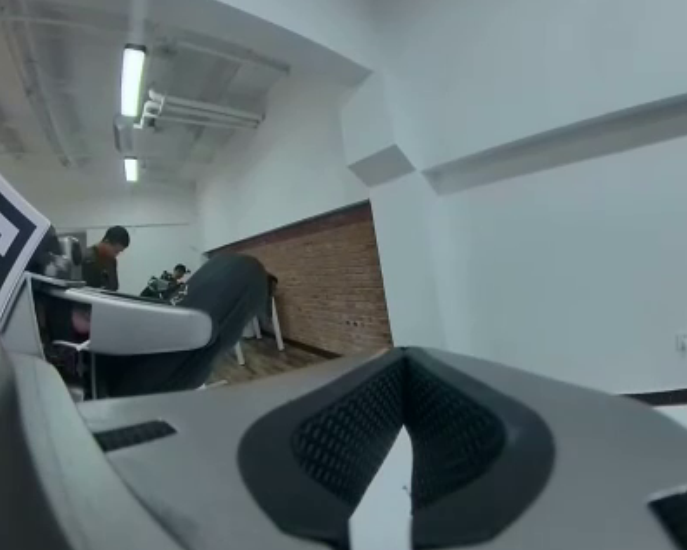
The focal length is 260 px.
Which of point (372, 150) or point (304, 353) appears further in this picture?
point (304, 353)

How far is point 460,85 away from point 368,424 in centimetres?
128.9

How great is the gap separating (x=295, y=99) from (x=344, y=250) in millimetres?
1337

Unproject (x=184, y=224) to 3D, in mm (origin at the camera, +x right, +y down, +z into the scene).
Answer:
(-2872, -774, 4556)

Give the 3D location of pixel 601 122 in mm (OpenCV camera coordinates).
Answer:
(981, -556, 581)

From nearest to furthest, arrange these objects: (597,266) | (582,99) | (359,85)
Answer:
(582,99)
(597,266)
(359,85)

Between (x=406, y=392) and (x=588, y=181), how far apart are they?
116.4 centimetres

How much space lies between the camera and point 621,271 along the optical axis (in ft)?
2.238

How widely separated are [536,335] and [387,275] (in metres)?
0.818

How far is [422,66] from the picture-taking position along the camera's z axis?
0.989 m

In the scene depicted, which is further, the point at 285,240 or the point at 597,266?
the point at 285,240

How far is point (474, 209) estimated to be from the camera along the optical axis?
1103mm

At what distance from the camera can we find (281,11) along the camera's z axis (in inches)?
29.42

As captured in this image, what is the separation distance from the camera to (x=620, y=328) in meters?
0.728

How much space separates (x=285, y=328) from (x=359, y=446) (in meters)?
2.939

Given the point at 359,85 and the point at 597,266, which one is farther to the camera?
the point at 359,85

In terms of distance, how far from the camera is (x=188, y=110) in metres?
2.079

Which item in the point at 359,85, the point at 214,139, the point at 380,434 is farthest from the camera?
the point at 214,139

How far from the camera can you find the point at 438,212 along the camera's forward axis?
48.26 inches

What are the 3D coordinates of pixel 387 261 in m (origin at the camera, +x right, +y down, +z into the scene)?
(0.236, -0.072, 1.418)

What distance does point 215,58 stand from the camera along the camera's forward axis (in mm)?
1769

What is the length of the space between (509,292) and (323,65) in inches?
55.47

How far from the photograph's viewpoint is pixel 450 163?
1062 mm
